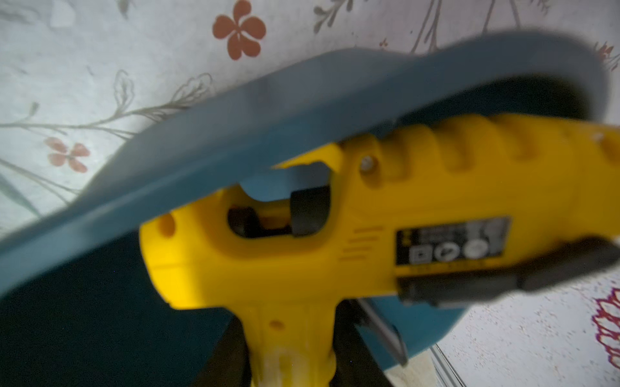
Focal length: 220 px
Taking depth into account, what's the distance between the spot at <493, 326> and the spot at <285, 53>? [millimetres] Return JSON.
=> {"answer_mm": 580}
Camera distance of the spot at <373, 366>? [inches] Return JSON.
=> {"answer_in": 2.4}
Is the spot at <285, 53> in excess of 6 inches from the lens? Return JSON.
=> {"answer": false}
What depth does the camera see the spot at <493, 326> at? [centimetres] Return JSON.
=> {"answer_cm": 41.0}
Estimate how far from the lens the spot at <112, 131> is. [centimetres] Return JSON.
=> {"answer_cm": 8.2}
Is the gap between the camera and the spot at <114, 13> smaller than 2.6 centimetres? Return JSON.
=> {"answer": false}
